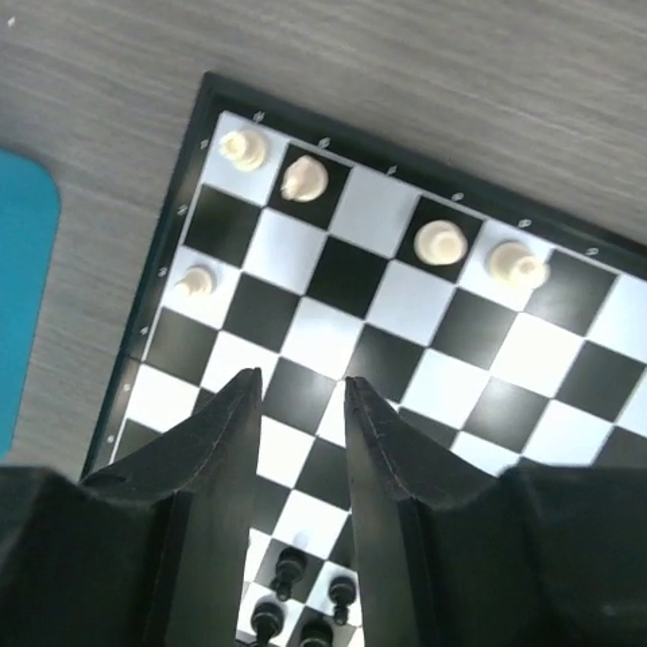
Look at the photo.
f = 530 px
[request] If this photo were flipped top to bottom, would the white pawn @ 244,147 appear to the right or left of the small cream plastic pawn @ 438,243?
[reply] Left
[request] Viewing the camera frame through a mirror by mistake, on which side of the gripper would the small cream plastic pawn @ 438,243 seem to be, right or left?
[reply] Left
